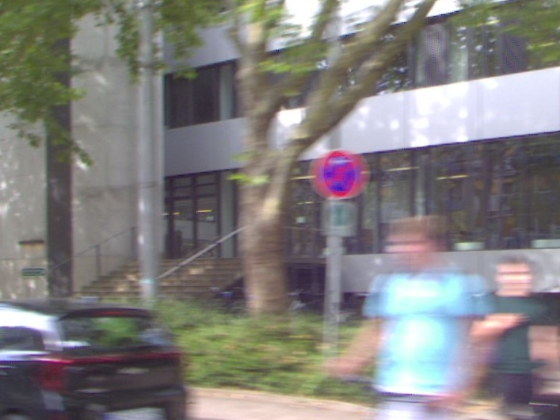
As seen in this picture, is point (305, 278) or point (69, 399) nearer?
point (69, 399)

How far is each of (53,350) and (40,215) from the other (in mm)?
21782

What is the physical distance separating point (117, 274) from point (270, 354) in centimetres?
1502

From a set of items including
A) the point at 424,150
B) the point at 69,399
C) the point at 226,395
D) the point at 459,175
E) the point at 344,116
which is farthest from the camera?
the point at 459,175

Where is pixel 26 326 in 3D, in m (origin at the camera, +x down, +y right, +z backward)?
(0.97, -2.14, -7.00)

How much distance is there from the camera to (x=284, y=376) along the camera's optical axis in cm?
995

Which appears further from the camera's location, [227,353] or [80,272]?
[80,272]

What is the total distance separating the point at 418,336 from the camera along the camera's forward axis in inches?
171

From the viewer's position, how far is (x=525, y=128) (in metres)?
21.3

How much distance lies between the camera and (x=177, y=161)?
1202 inches

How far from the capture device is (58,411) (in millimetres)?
6339

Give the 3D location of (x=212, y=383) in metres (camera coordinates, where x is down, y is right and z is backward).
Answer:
(2.28, -0.90, -10.69)

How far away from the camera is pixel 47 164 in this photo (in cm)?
2740

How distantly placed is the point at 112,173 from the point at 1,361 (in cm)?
1969

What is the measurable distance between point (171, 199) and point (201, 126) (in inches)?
121

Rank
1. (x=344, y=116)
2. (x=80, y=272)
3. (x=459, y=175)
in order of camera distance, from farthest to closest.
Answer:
(x=459, y=175), (x=80, y=272), (x=344, y=116)

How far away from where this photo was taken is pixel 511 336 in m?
5.86

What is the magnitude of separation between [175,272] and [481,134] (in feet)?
31.7

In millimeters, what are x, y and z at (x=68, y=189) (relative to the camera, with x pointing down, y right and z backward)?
(-577, -6719, -26638)

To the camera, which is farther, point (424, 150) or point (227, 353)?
point (424, 150)

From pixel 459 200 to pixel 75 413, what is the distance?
2717 centimetres

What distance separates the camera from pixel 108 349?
6.77 metres

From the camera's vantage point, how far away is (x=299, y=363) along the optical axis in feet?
33.4
